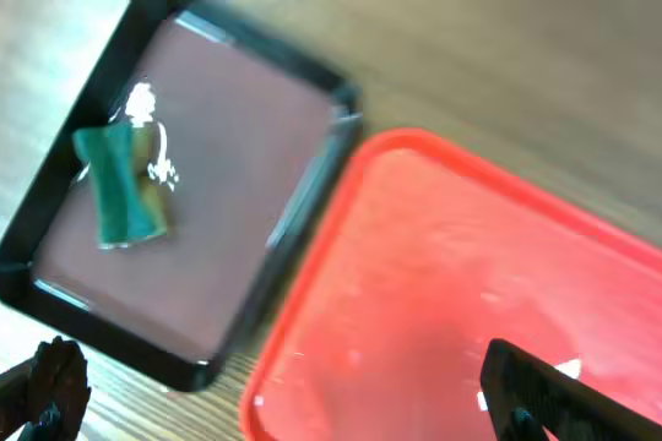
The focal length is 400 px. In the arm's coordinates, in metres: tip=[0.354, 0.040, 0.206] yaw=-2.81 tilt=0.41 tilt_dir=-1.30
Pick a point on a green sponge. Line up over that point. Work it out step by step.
Green sponge: at (114, 147)
Where the gripper would land: (277, 248)
Offset right in the image ≈ -0.122 m
Offset up in the image ≈ 0.078 m
Image right, in the arm's axes = (cos(yaw), sin(yaw)) = (cos(-2.81), sin(-2.81)) = (-0.946, -0.326)
Image up, in the arm's axes = (-sin(yaw), cos(yaw)) = (0.326, -0.946)
Move = offset right * image right + offset up * image up = -0.122 * (-0.946, -0.326) + 0.078 * (0.326, -0.946) = (0.141, -0.034) m
Target = tip + move = (0.354, 0.040) + (0.141, -0.034) = (0.495, 0.006) m
Distance to move = sqrt(0.141^2 + (-0.034)^2) = 0.145 m
Lined up before the move (within 0.02 m)? 0.145 >= 0.02, so no
